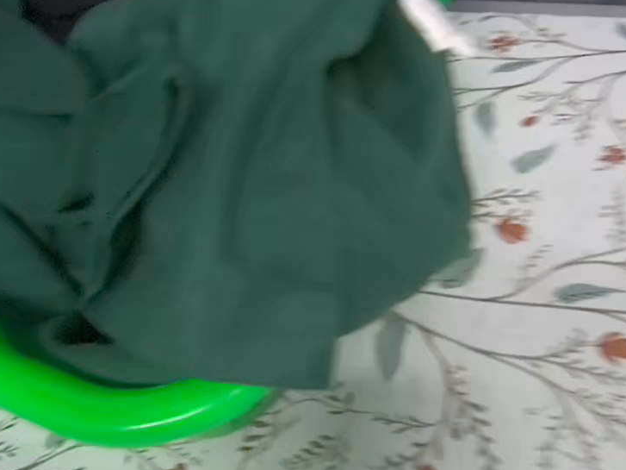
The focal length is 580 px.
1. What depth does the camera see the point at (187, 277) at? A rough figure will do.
about 6 inches
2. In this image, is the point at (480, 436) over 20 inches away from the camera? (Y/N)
N
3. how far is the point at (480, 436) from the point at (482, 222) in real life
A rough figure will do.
about 4 inches
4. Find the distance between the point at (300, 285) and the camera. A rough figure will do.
about 6 inches
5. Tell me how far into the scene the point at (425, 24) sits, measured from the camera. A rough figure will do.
about 9 inches
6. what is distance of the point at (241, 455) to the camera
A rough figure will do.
about 10 inches
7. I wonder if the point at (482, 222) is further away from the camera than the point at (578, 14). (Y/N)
N
